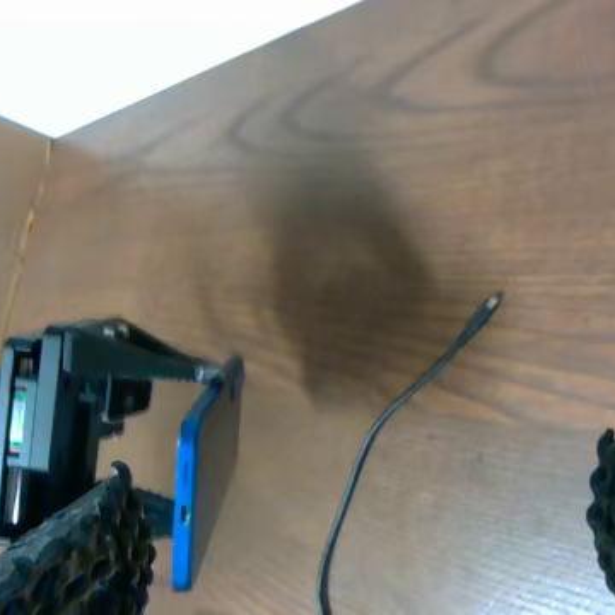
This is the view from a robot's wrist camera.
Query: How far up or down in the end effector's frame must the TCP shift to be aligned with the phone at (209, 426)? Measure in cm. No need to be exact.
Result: down: 8
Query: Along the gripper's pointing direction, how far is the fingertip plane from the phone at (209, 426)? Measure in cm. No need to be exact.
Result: 13
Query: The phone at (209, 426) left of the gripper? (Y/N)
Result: Y
